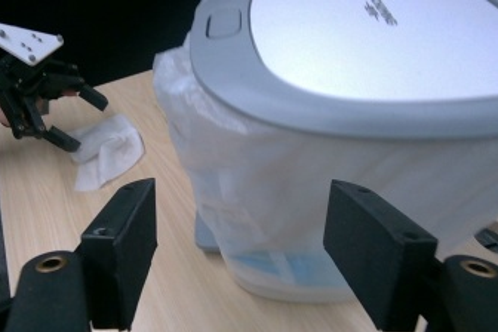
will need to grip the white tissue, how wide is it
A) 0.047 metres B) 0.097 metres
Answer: B) 0.097 metres
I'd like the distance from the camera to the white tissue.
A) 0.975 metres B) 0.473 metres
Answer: B) 0.473 metres
